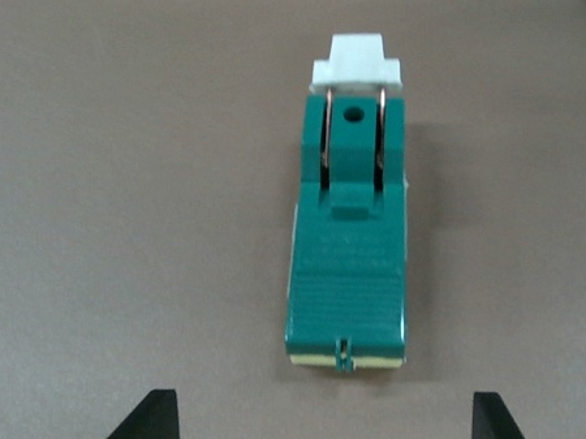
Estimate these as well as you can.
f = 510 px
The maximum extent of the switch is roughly 14.3 cm.
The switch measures 4.4 cm across.
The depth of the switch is 19.6 cm.
